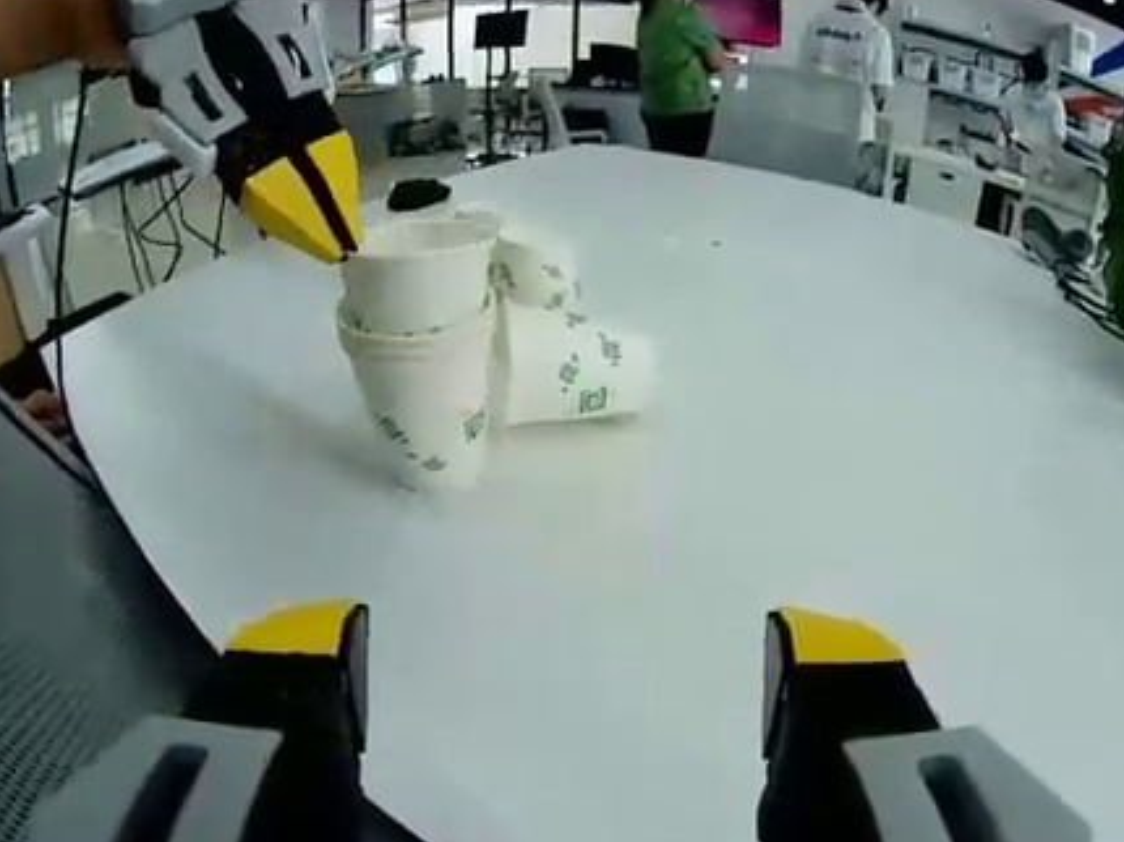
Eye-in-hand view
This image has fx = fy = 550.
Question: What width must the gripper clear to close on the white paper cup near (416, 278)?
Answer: 6.1 cm

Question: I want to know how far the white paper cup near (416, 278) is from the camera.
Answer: 21.2 cm

